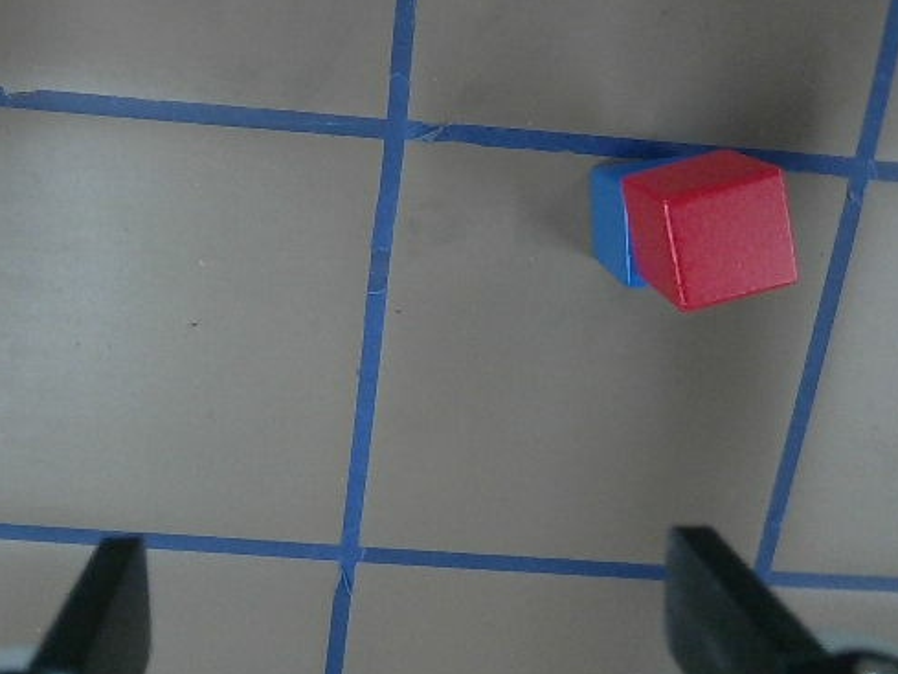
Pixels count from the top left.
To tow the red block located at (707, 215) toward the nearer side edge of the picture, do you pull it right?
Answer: yes
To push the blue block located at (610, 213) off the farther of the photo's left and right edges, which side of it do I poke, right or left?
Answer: right
